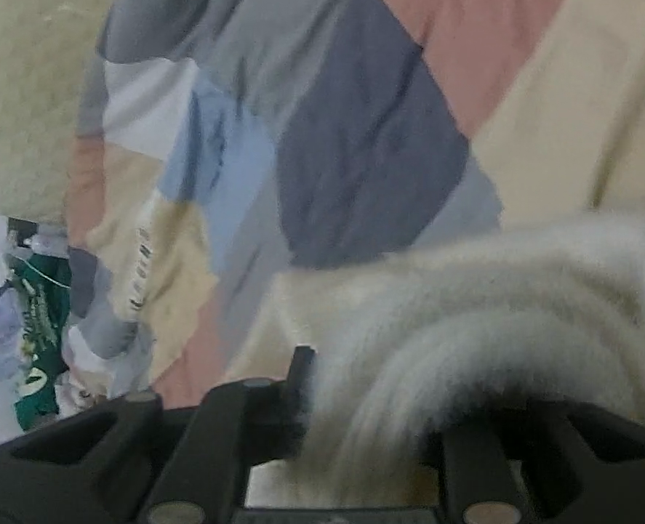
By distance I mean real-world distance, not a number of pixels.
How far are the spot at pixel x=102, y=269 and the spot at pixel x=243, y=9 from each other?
0.558 m
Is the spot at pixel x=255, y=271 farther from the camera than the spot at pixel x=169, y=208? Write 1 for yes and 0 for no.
0
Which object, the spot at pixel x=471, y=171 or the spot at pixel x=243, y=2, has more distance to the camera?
the spot at pixel x=243, y=2
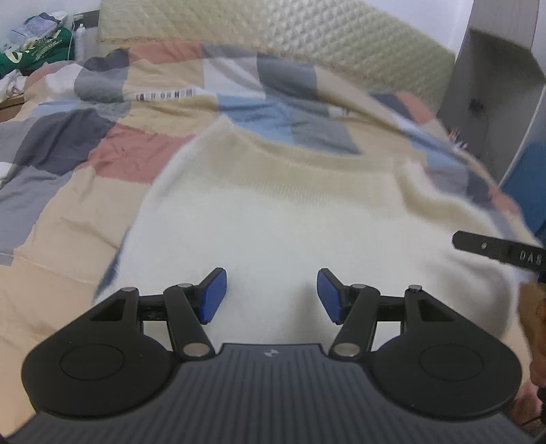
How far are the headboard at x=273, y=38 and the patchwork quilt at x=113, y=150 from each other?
0.844 m
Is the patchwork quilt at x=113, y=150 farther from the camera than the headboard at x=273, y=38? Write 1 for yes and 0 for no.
0
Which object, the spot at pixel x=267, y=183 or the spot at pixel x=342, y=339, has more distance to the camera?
the spot at pixel x=267, y=183
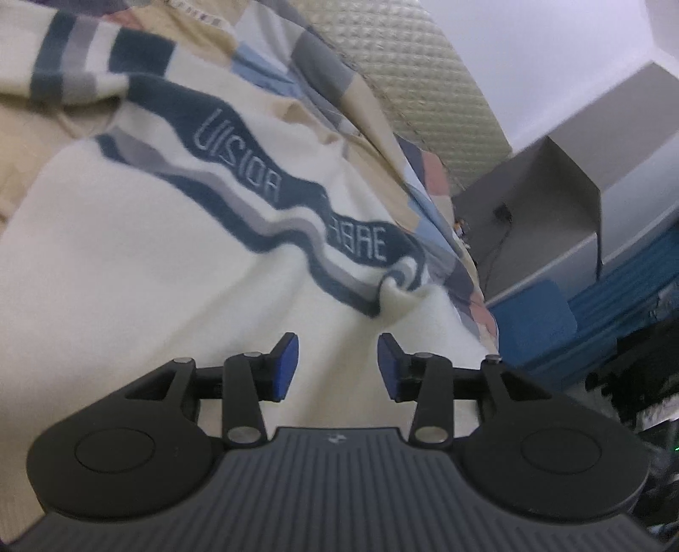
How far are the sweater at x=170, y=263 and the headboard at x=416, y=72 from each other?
1.184 m
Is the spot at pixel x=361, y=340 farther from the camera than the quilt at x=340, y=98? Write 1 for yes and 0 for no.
0
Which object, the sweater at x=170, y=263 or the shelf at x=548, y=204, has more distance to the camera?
the shelf
